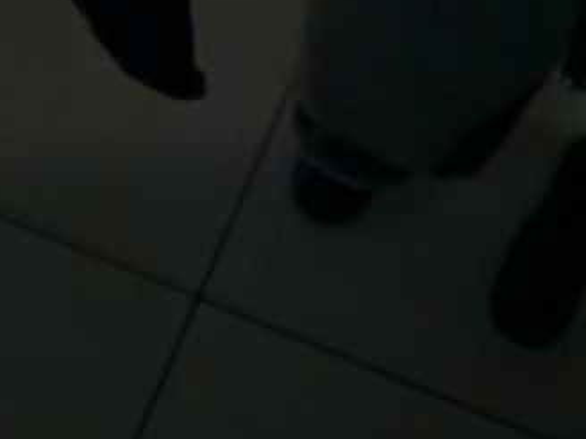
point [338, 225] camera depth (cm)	52
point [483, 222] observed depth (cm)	52
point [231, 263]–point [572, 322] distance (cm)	25
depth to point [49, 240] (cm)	53
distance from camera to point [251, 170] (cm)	53
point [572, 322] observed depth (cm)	50
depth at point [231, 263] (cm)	53
